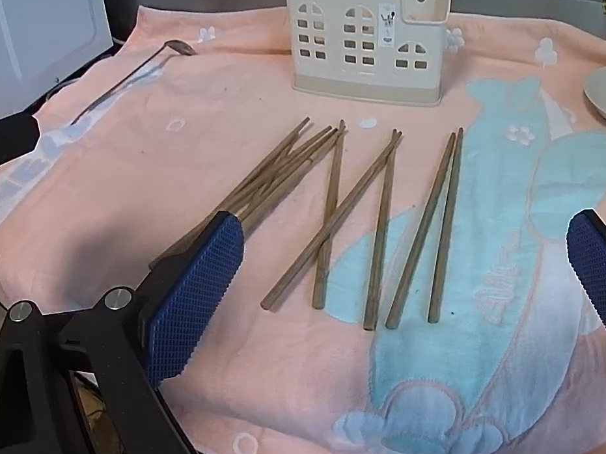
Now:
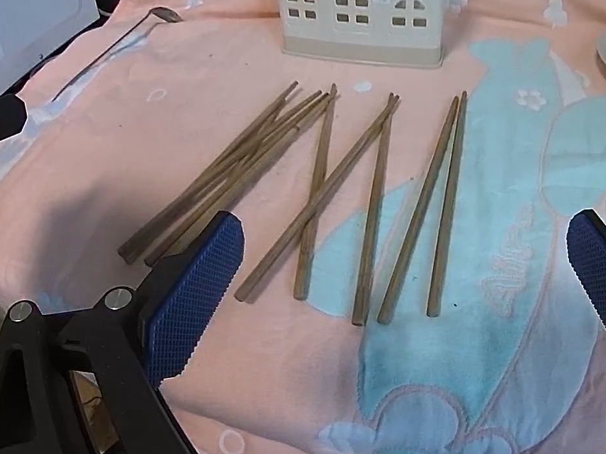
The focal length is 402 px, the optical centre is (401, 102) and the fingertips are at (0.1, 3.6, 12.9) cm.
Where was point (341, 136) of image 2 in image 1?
[350, 167]
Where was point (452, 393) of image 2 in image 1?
[450, 386]
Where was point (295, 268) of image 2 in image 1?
[312, 281]
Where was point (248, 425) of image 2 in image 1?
[269, 420]
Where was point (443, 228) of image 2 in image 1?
[442, 248]
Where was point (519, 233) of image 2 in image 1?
[508, 253]
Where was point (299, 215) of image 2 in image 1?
[316, 237]
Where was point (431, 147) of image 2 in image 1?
[431, 177]
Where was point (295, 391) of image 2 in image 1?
[314, 387]
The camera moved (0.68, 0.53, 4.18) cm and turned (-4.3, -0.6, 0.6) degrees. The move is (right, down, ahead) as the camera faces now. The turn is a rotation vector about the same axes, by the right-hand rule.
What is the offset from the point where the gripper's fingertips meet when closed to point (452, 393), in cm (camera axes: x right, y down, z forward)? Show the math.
Same point in image 1: (450, 386)
Lens distortion: noticeable, but triangulation still works here
Corrected for the turn = (450, 386) rotated by (4.3, 0.6, -0.6) degrees = (455, 343)
Disparity in y = 343 − 393 = -50 px
Pixels from centre = 343 − 102 = 241 px
Depth = (focal length × move down − pixels from centre × move ahead) ÷ disparity = (402 × 0.53 − 241 × 4.18) ÷ (-50) = (213.06 − 1007.38) ÷ (-50) = -794.32 ÷ (-50) = 15.9 cm
Right of the camera ≈ 2.5 cm
Down from the camera ≈ 14.3 cm
From the fingertips = (right, down, depth) − fingertips = (2.5, 14.3, 15.9) − (0.1, 3.6, 12.9) = (2.4, 10.7, 3.0) cm
Between the fingers? no
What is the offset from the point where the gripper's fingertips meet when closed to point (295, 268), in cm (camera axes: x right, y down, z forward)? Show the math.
Same point in image 1: (312, 281)
Lens distortion: noticeable, but triangulation still works here
Corrected for the turn = (312, 281) rotated by (4.3, 0.6, -0.6) degrees = (321, 246)
Disparity in x = 321 − 295 = 26 px
Pixels from centre = 321 − 401 = -80 px
Depth = (focal length × move right − pixels from centre × move ahead) ÷ disparity = (402 × 0.68 − (-80) × 4.18) ÷ 26 = (273.36 − (-334.4)) ÷ 26 = 607.76 ÷ 26 = 23.4 cm
Right of the camera ≈ -6.7 cm
Down from the camera ≈ 10.5 cm
From the fingertips = (right, down, depth) − fingertips = (-6.7, 10.5, 23.4) − (0.1, 3.6, 12.9) = (-6.8, 6.9, 10.5) cm
Between the fingers? no
